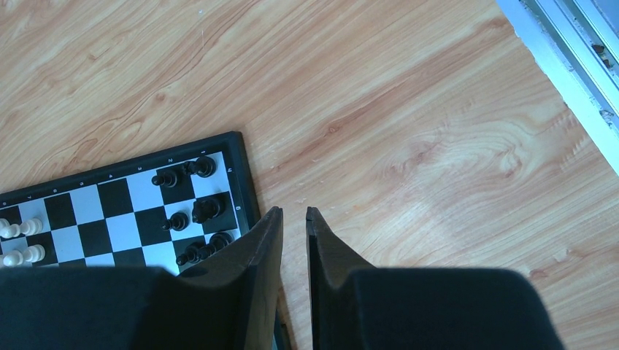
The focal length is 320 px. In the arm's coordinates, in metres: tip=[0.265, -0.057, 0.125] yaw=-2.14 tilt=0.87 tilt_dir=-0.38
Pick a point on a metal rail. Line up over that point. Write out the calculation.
Metal rail: at (568, 65)
Where the gripper would land: (328, 195)
Gap right in the picture ≈ 0.177 m
Gap up in the picture ≈ 0.099 m
Picture right, in the arm's axes = (cos(yaw), sin(yaw)) = (cos(-2.14), sin(-2.14)) = (-0.539, -0.842)
Picture up, in the arm's axes = (-sin(yaw), cos(yaw)) = (0.842, -0.539)
Move = gap right * picture right + gap up * picture up = 0.177 * (-0.539, -0.842) + 0.099 * (0.842, -0.539) = (-0.012, -0.202) m
New position = tip + move = (0.265, -0.057) + (-0.012, -0.202) = (0.253, -0.259) m
Distance to move = sqrt((-0.012)^2 + (-0.202)^2) = 0.202 m
Already lined up (within 0.02 m)? 0.202 >= 0.02, so no
